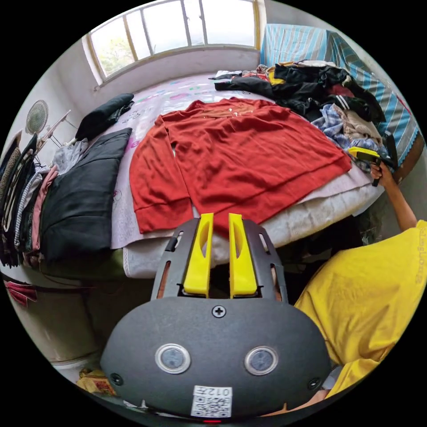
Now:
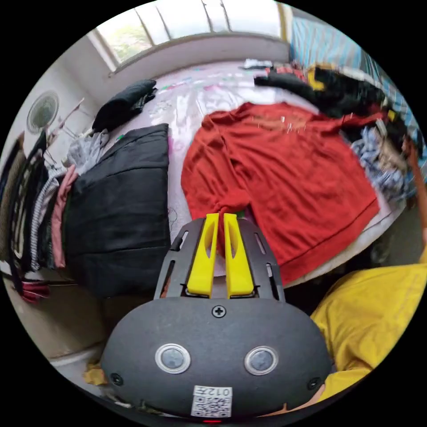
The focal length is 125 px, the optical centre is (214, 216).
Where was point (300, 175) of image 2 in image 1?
[238, 146]
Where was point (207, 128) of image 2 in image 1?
[158, 125]
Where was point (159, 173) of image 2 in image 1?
[112, 162]
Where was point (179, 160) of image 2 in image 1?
[132, 153]
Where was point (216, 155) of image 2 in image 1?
[160, 142]
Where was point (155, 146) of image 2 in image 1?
[115, 144]
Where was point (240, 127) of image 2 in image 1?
[187, 120]
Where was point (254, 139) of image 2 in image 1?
[197, 127]
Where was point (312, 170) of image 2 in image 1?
[254, 141]
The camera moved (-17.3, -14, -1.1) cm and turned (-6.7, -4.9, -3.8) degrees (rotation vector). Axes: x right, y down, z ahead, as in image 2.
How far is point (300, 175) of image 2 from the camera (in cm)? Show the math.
Match in image 1: (238, 146)
Lens distortion: too large to triangulate
Depth by eye ~ 37.2 cm
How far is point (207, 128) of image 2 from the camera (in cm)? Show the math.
Match in image 1: (158, 125)
Lens distortion: too large to triangulate
Depth by eye ~ 45.0 cm
